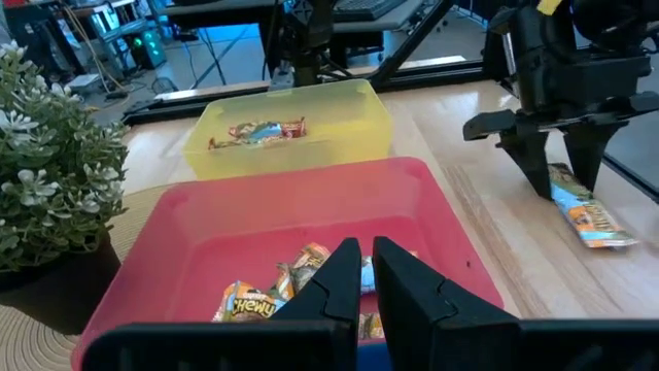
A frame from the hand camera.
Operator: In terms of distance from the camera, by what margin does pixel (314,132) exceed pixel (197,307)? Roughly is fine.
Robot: 25 cm
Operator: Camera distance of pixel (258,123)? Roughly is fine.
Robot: 56 cm
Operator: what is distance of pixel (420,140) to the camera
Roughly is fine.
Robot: 48 cm
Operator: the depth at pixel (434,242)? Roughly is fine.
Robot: 30 cm
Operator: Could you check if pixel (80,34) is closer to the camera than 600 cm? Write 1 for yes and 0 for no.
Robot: 1
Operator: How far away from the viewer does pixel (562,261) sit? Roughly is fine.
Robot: 28 cm
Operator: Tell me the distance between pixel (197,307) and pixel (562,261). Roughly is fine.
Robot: 32 cm
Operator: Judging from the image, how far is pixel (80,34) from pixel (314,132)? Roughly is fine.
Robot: 436 cm
